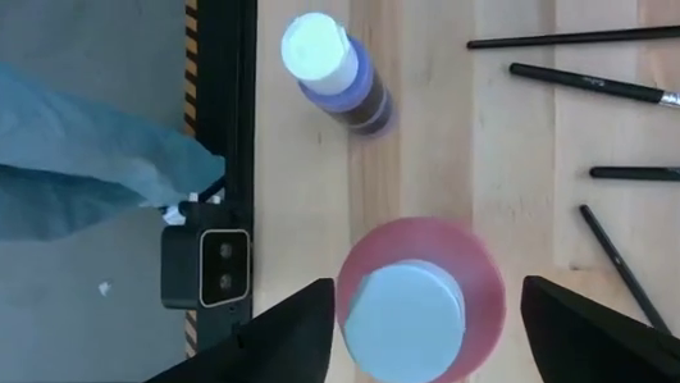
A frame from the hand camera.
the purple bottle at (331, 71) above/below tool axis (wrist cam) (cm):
5.7 up
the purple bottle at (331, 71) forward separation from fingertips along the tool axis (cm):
7.7
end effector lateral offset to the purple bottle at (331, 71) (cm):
3.7 to the left
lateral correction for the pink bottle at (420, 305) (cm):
0.6 to the left
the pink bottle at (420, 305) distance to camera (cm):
8.8
